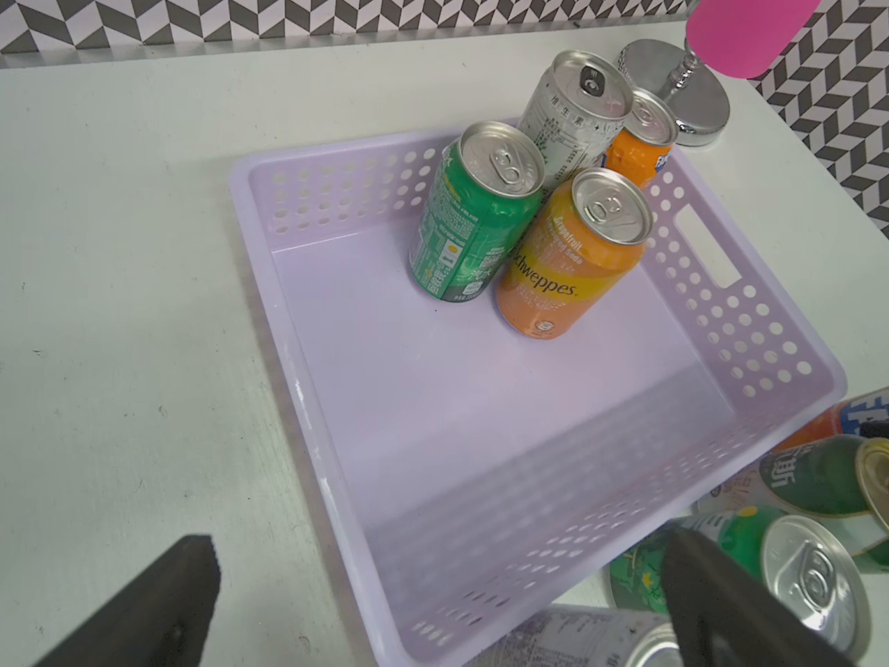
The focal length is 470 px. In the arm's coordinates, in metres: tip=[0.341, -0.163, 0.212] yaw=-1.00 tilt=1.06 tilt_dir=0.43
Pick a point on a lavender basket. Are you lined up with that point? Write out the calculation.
Lavender basket: at (433, 408)
Spot straight below the gripper: (349, 573)
Error right in the picture ≈ 0.059 m
Error up in the picture ≈ 0.094 m
Picture right, in the arm's axes = (cos(yaw), sin(yaw)) = (cos(-1.00), sin(-1.00)) = (0.540, -0.841)
Picture up, in the arm's axes = (-sin(yaw), cos(yaw)) = (0.841, 0.540)
Move = error right · picture right + error up · picture up = 0.059 · (0.540, -0.841) + 0.094 · (0.841, 0.540) = (0.111, 0.001) m
Target = tip + move = (0.341, -0.163) + (0.111, 0.001) = (0.452, -0.162) m
Distance to move = √(0.111² + 0.001²) = 0.111 m
Lined up (within 0.02 m)? 0.111 ≥ 0.02, so no
